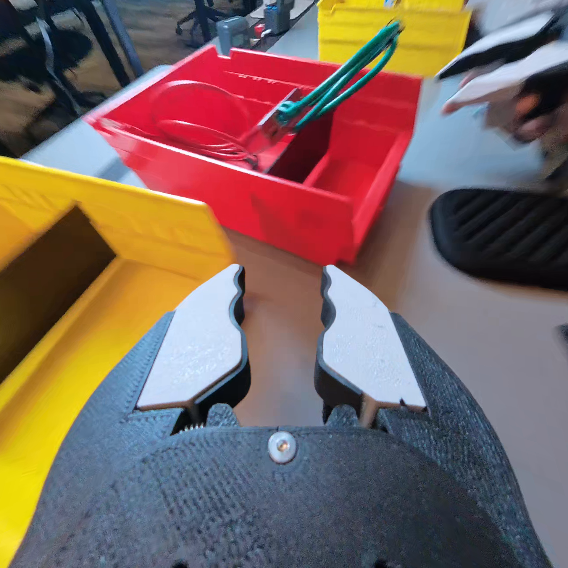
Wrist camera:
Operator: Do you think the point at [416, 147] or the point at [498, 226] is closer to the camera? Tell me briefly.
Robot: Going with the point at [498, 226].
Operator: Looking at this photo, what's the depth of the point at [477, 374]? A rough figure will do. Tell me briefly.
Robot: Estimated at 20 centimeters.
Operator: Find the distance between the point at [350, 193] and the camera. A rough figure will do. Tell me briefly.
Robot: I'd say 32 centimeters.
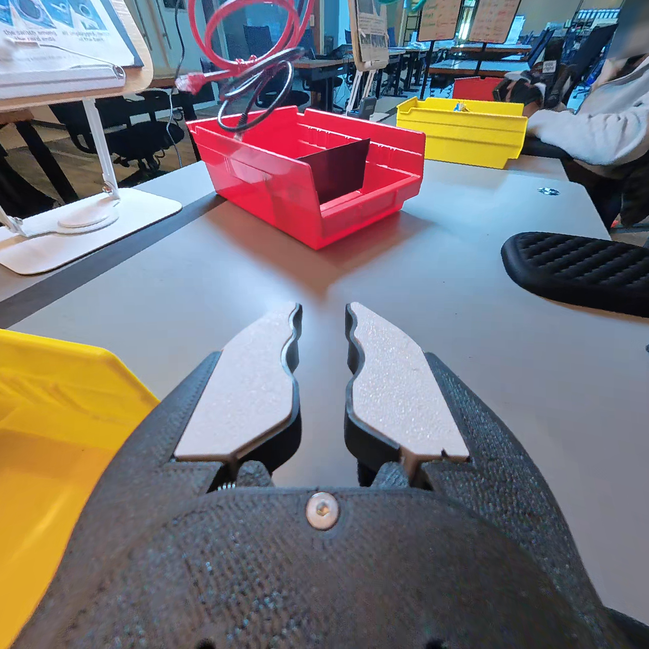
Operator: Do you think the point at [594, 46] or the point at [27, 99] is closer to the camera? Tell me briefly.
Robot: Going with the point at [27, 99].
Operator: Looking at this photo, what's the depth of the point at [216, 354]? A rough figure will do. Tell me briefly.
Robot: Estimated at 9 centimeters.
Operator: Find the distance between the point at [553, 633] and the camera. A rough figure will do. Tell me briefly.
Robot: I'd say 4 centimeters.
